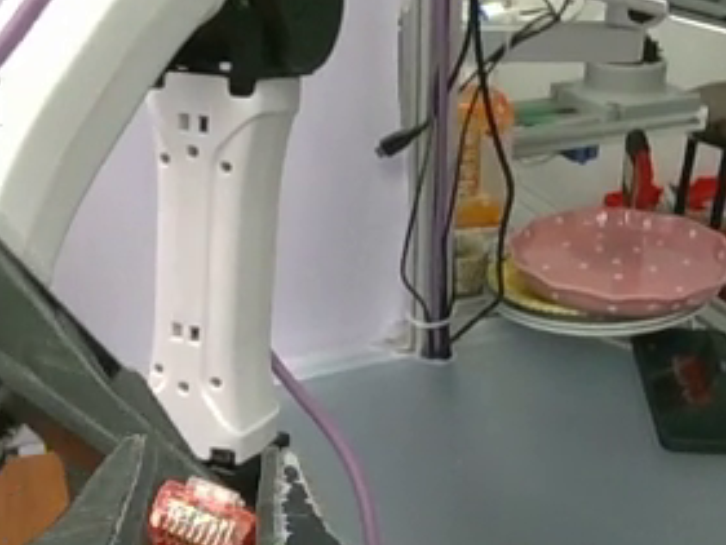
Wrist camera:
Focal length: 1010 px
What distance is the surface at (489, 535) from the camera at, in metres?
0.687 metres

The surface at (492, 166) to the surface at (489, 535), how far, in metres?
0.473 metres

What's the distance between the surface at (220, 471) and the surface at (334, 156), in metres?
0.371 metres

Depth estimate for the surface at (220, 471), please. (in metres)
0.511 metres

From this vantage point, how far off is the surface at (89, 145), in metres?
0.360 metres

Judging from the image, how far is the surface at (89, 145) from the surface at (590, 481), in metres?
0.505 metres

